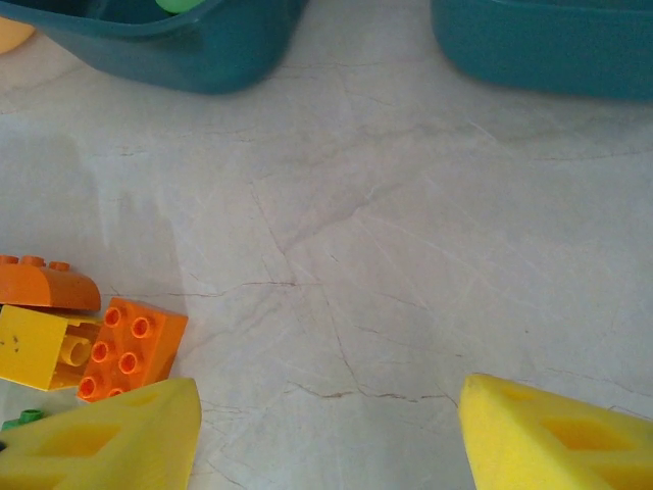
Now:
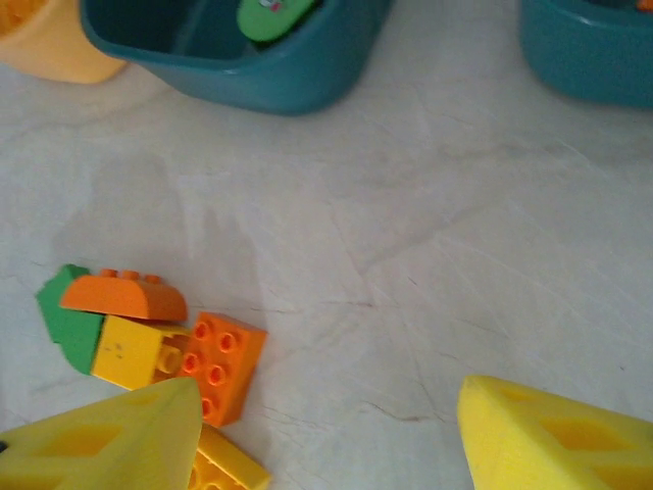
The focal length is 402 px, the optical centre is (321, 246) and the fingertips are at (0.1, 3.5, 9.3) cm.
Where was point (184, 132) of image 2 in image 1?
[97, 110]
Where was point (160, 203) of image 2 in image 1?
[70, 186]
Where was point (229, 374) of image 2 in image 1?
[143, 361]
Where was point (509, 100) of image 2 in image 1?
[424, 83]
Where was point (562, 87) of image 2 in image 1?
[472, 71]
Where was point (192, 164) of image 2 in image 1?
[106, 145]
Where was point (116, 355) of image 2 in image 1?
[13, 348]
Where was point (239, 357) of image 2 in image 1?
[154, 343]
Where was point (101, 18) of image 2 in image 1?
out of view
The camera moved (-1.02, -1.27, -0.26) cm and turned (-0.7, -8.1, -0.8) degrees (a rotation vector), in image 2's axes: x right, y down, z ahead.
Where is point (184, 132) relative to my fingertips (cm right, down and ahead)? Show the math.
In image 1: (97, 110)
Lens distortion: small
Corrected for the turn = (97, 110) rotated by (0.7, 8.1, 0.8) degrees = (168, 111)
Parallax in y = 111 - 132 = -21 px
Pixels from centre = 111 - 246 = -135 px
Depth = (focal length * move down - pixels from centre * move ahead) / parallax = (402 * (-1.27) - (-135) * (-0.26)) / (-21) = (-510.54 - 35.1) / (-21) = -545.64 / (-21) = 26.0 cm
Right of the camera = (x - centre x) * depth / focal length = (184 - 321) * 26.0 / 402 = -8.9 cm
Down from the camera = (y - centre y) * depth / focal length = (132 - 246) * 26.0 / 402 = -7.4 cm
From the fingertips = (right, down, depth) - fingertips = (-8.9, -7.4, 26.0) - (0.1, 3.5, 9.3) = (-9.0, -10.9, 16.7) cm
Between the fingers? no
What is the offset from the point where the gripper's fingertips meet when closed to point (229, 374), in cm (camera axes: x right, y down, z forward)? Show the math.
In image 1: (143, 361)
Lens distortion: small
Corrected for the turn = (143, 361) rotated by (0.7, 8.1, 0.8) degrees = (206, 348)
Parallax in y = 348 - 374 = -26 px
Pixels from centre = 348 - 246 = 102 px
Depth = (focal length * move down - pixels from centre * move ahead) / parallax = (402 * (-1.27) - 102 * (-0.26)) / (-26) = (-510.54 - (-26.52)) / (-26) = -484.02 / (-26) = 18.6 cm
Right of the camera = (x - centre x) * depth / focal length = (229 - 321) * 18.6 / 402 = -4.3 cm
Down from the camera = (y - centre y) * depth / focal length = (374 - 246) * 18.6 / 402 = 5.9 cm
From the fingertips = (right, down, depth) - fingertips = (-4.3, 5.9, 18.6) - (0.1, 3.5, 9.3) = (-4.4, 2.4, 9.3) cm
Between the fingers? no
